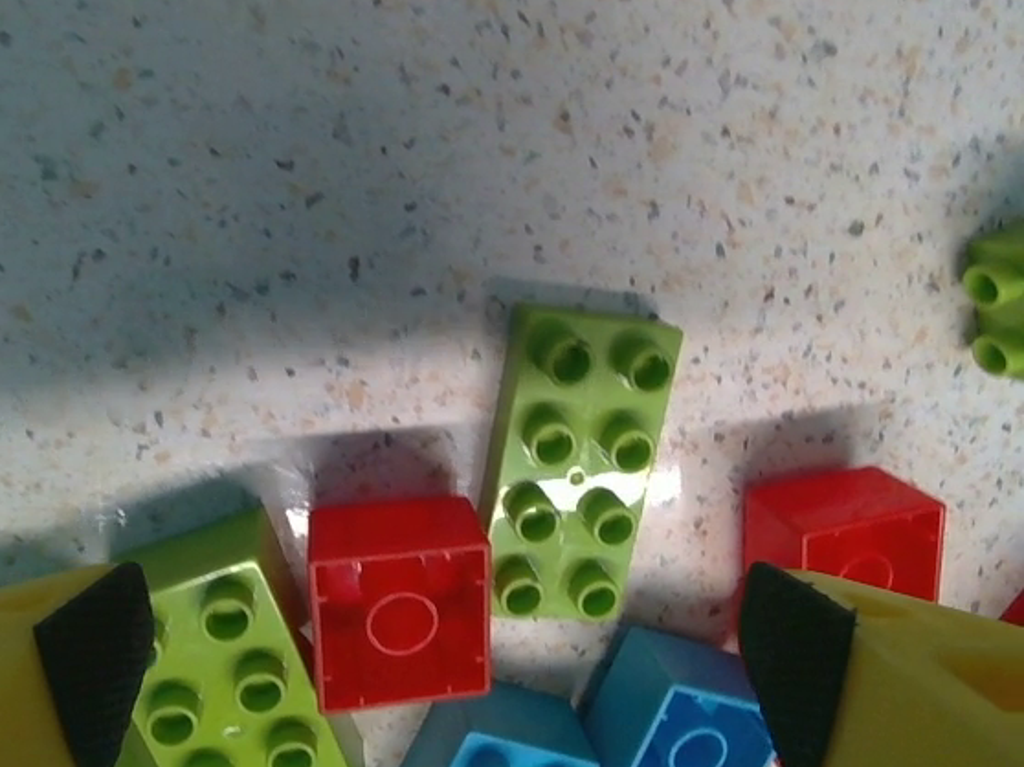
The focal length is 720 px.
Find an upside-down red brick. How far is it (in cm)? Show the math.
Pixel: (402, 600)
Opposite edges: (393, 499), (409, 702)
Span in the image = √((409 − 393)² + (702 − 499)²) = 204 px
True span ≈ 3.7 cm
Depth = focal length × true span ÷ span in the image = 720 × 3.7 ÷ 204 = 13.1 cm
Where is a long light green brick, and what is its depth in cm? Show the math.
Pixel: (580, 461)
Opposite edges: (551, 619), (599, 313)
Span in the image = √((599 − 551)² + (619 − 313)²) = 310 px
True span ≈ 6.3 cm
Depth = focal length × true span ÷ span in the image = 720 × 6.3 ÷ 310 = 14.6 cm
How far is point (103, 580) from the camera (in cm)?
8.2
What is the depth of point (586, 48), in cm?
12.9
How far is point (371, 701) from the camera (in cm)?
12.9
